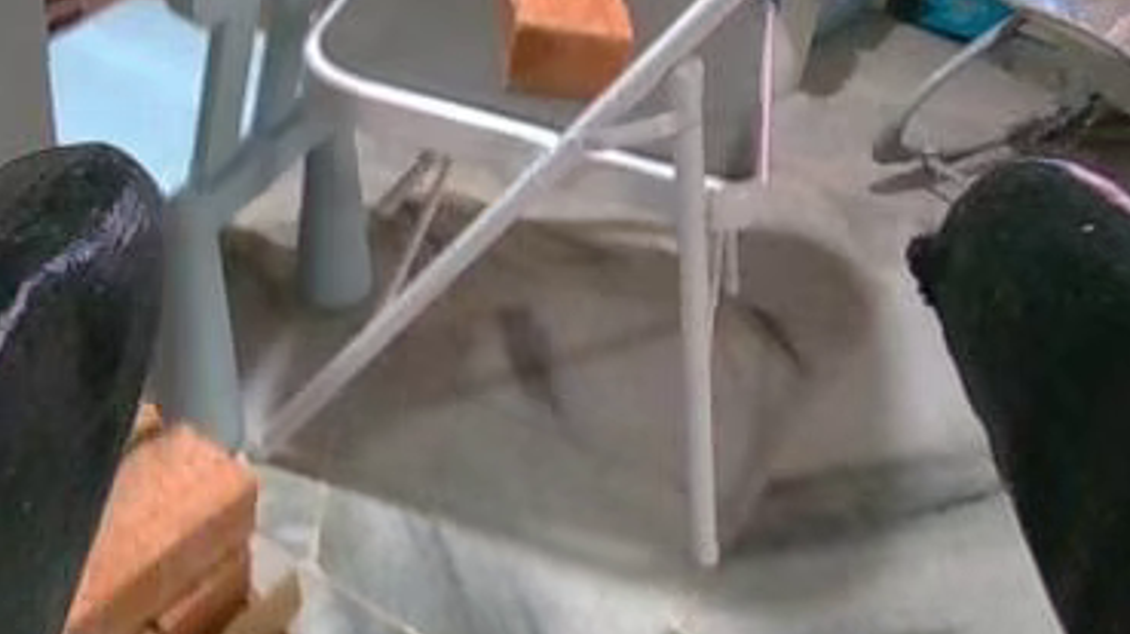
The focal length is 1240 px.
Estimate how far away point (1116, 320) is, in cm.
7.8
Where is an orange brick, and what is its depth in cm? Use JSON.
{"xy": [568, 29], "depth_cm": 94.2}
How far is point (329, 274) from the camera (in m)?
1.297
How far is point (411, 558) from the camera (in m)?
1.075
